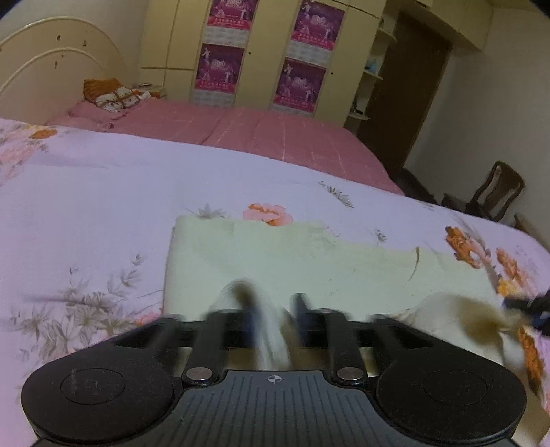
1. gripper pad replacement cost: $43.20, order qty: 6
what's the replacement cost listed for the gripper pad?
The gripper pad replacement cost is $43.20.
2. Ranking the floral bed at x=86, y=193 and the spot at pixel x=317, y=103 by distance from the camera, which comes out farther?
the spot at pixel x=317, y=103
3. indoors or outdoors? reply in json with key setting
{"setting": "indoors"}
4. What is the Euclidean distance between the spot at pixel x=317, y=103 and the floral bed at x=86, y=193?
239.1 cm
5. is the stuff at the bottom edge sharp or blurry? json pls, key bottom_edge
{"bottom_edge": "blurry"}
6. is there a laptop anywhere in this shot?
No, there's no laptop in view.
